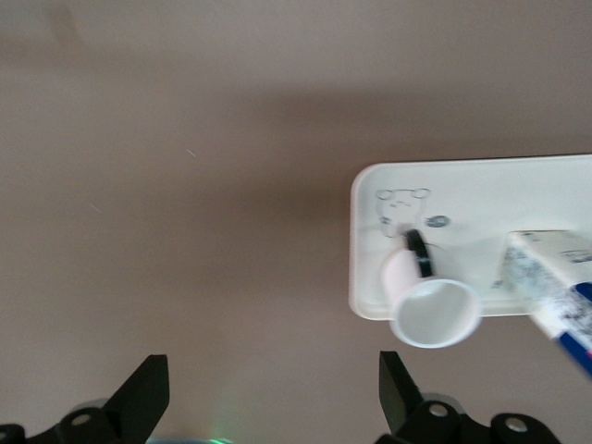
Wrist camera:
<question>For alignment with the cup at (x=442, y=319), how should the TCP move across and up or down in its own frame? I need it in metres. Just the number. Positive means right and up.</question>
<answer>[+0.184, -0.074]</answer>
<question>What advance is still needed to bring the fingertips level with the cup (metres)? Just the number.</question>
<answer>0.262</answer>
